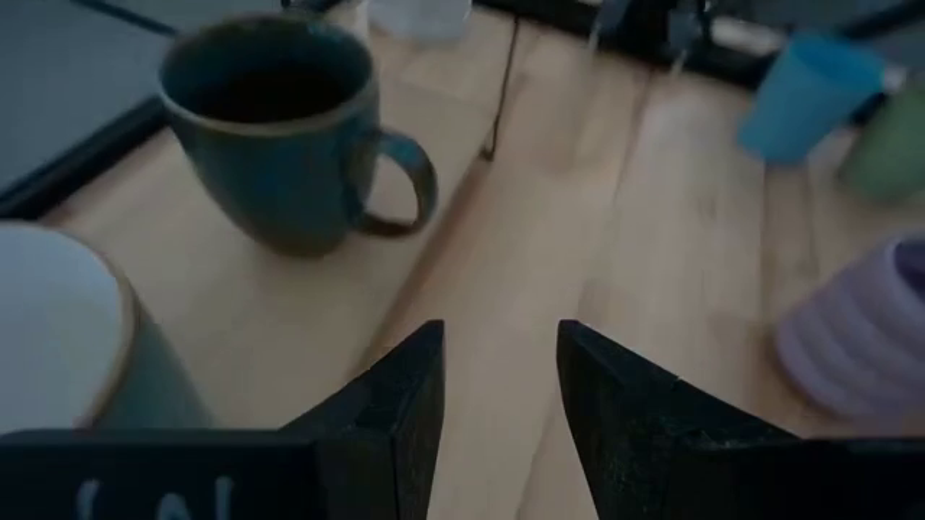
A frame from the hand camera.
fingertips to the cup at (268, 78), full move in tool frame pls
Left by 0.119 meters; up by 0.064 meters; forward by 0.177 meters
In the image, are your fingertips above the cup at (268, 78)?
No
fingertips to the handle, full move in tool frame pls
Left by 0.040 meters; up by 0.033 meters; forward by 0.120 meters
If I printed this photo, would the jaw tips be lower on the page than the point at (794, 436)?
No
